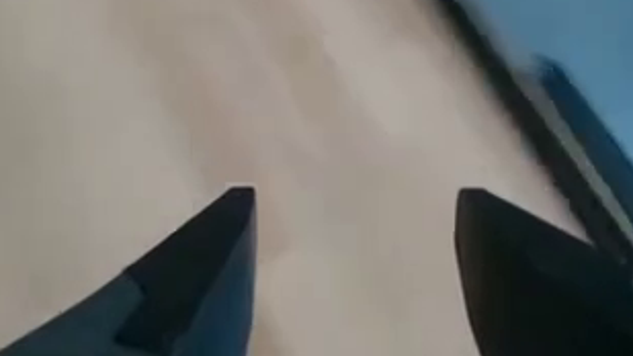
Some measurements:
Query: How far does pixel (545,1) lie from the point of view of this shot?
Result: About 157.6cm.
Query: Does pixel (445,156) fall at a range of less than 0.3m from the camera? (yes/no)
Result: no
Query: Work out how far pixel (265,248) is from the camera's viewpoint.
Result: Maybe 48.7cm.
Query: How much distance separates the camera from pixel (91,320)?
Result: I'd estimate 6.4cm.
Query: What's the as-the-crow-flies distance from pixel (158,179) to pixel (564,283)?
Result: They're about 43.3cm apart.
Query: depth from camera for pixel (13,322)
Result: It's roughly 44.8cm from the lens.
